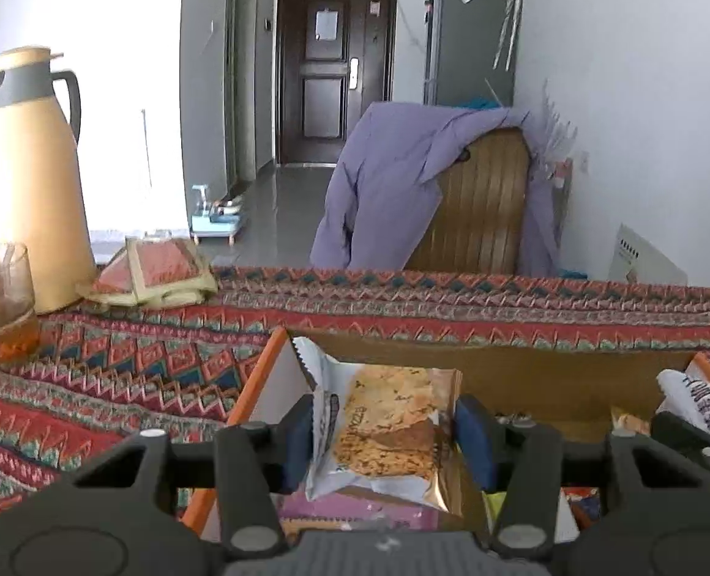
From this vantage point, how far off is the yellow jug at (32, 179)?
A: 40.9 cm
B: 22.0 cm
A
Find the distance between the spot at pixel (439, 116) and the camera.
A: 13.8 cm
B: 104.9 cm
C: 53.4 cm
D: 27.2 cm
B
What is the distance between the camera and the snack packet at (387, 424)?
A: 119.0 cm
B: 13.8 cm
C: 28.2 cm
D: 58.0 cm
B
